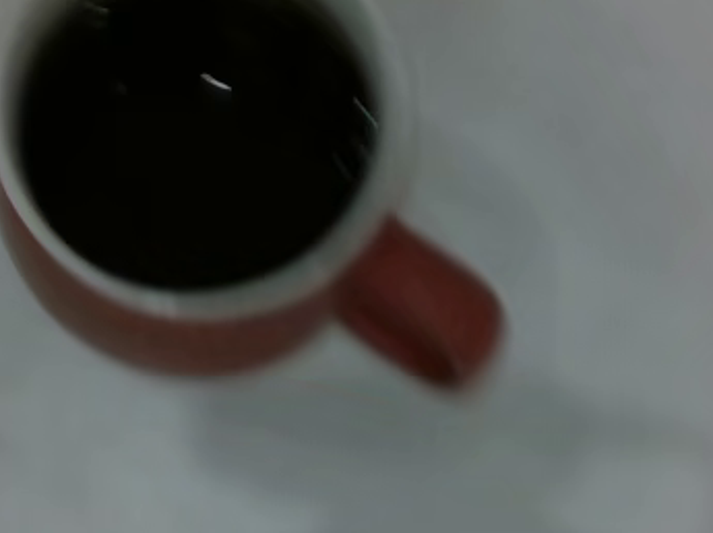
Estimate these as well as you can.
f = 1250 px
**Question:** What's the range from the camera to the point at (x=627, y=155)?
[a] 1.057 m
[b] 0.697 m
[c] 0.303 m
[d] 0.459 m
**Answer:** [c]

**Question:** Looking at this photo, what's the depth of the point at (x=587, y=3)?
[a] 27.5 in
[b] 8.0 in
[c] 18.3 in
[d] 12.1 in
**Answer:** [d]

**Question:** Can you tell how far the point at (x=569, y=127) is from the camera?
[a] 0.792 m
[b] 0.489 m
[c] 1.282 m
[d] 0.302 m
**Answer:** [d]

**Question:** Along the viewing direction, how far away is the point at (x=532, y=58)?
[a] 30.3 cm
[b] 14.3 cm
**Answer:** [a]

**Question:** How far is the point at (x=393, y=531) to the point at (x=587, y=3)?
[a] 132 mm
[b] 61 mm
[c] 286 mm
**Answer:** [a]

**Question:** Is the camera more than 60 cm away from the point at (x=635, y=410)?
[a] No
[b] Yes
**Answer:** [a]

